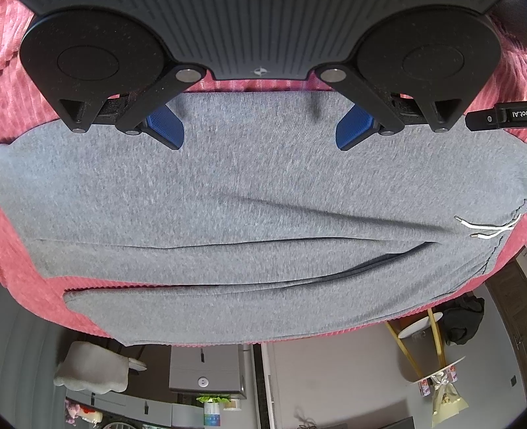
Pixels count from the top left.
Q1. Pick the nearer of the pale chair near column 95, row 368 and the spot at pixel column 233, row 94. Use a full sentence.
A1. Between the pale chair near column 95, row 368 and the spot at pixel column 233, row 94, the lens is nearest to the spot at pixel column 233, row 94.

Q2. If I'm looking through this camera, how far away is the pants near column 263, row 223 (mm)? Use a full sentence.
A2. Seen from the camera, the pants near column 263, row 223 lies at a depth of 333 millimetres.

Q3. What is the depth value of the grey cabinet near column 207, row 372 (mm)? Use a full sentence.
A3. Measured from the camera, the grey cabinet near column 207, row 372 is 1216 millimetres away.

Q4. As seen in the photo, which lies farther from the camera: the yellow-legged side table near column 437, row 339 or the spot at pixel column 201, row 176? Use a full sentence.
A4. Depth comparison of the yellow-legged side table near column 437, row 339 and the spot at pixel column 201, row 176: the farther is the yellow-legged side table near column 437, row 339.

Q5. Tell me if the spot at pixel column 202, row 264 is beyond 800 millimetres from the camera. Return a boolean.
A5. False

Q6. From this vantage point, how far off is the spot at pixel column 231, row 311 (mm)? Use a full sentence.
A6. The distance from the camera to the spot at pixel column 231, row 311 is 485 millimetres.

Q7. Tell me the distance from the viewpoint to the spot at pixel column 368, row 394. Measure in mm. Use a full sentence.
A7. Measured from the camera, the spot at pixel column 368, row 394 is 1349 millimetres away.

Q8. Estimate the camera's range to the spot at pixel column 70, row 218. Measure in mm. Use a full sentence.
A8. The spot at pixel column 70, row 218 appears at a camera distance of 286 millimetres.

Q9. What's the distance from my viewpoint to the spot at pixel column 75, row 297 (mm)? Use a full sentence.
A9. The distance between the lens and the spot at pixel column 75, row 297 is 417 millimetres.

